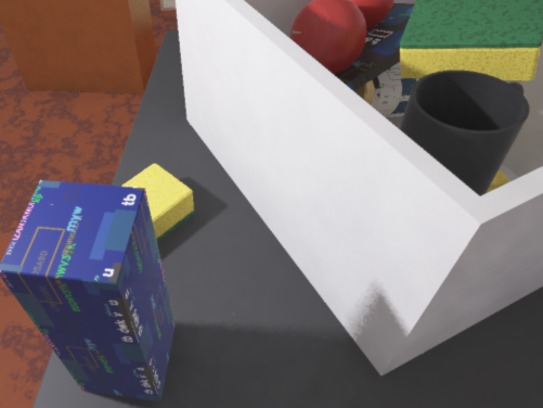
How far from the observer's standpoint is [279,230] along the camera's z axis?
1.697ft

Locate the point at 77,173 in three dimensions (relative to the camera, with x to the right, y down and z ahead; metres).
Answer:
(-0.655, -0.105, 1.524)

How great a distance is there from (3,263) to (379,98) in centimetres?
44.7

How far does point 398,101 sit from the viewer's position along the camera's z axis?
0.59 m

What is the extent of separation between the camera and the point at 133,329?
0.971 ft

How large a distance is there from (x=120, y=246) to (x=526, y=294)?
0.41 m

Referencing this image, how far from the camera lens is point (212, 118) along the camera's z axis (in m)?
0.56

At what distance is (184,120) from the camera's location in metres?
0.65

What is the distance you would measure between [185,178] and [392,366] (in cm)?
30.6

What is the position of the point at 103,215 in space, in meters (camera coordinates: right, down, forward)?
(-0.104, 0.007, 0.281)

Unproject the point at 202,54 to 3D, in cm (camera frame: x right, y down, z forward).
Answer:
(-7.7, -16.2, 51.4)

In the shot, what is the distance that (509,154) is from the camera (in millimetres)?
605

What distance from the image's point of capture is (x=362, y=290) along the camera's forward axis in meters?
0.41

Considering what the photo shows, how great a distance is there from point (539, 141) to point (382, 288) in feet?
0.98

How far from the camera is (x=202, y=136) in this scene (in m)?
0.62

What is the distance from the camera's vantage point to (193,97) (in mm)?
592
